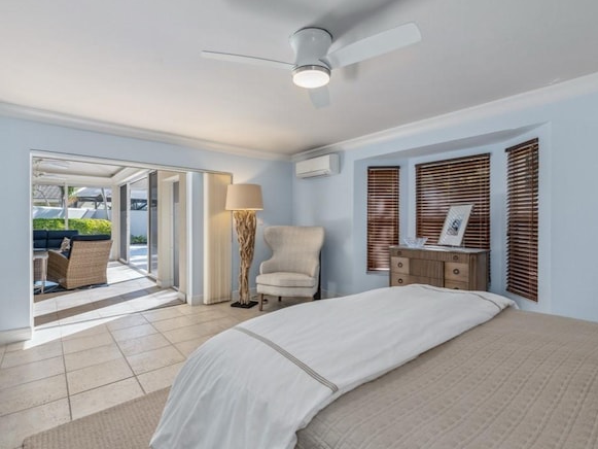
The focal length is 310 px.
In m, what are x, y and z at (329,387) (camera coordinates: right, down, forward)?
(0.08, 0.45, 0.87)

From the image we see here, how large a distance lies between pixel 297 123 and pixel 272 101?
67cm

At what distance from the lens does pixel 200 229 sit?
14.9 feet

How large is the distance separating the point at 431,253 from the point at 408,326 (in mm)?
2345

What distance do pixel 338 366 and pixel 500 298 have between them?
137 centimetres

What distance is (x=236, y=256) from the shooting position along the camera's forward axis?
476 cm

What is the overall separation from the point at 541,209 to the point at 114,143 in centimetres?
446

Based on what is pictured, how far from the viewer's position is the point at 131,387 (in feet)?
7.45

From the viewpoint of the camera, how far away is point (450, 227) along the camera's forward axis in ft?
11.9

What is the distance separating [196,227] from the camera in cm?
453

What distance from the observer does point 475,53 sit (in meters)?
2.07

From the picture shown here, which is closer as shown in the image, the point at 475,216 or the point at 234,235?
the point at 475,216

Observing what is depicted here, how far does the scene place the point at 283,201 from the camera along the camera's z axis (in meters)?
5.20

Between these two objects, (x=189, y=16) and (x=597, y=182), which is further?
(x=597, y=182)

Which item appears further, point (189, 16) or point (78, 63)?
point (78, 63)

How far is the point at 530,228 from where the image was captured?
2967 millimetres

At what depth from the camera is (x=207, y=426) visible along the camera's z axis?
1045mm

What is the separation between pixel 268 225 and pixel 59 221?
6.23 m

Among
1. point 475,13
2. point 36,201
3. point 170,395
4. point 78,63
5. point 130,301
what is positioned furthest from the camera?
point 36,201

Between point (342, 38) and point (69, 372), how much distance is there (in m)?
3.15

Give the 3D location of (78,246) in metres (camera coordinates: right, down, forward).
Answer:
(-3.64, 0.37, 5.15)

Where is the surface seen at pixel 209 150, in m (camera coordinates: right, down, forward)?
(-1.26, -1.03, 4.39)

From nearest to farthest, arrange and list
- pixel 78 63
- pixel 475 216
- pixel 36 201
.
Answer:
pixel 78 63 → pixel 475 216 → pixel 36 201
